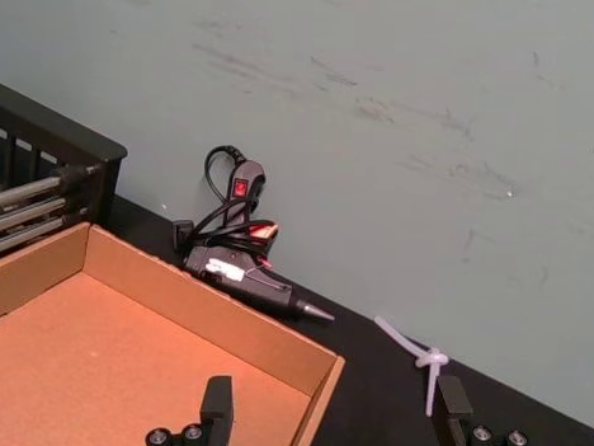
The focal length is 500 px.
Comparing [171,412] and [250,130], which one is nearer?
[171,412]

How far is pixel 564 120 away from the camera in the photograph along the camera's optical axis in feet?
1.08

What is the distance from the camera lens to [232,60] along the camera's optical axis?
1.322 feet

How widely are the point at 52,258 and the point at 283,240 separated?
18.4 cm

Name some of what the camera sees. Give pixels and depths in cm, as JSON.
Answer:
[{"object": "brown box", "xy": [99, 362], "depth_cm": 30.0}]

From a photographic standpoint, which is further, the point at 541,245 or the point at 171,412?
the point at 541,245

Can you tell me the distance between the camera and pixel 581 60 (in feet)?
1.04

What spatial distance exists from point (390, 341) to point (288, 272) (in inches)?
4.22

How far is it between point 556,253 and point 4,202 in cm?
36.4

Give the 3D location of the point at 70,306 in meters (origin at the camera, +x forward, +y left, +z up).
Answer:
(0.332, 0.149, -0.055)

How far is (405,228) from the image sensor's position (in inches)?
15.55

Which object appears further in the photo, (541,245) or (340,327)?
(340,327)

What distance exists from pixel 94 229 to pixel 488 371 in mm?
331

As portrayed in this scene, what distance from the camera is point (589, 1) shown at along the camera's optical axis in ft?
1.00

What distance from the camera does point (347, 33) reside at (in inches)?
14.37

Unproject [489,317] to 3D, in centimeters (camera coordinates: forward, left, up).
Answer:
(39.5, -15.5, -7.6)

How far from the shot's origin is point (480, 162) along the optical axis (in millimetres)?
359

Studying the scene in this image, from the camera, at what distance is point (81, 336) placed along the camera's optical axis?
313 mm
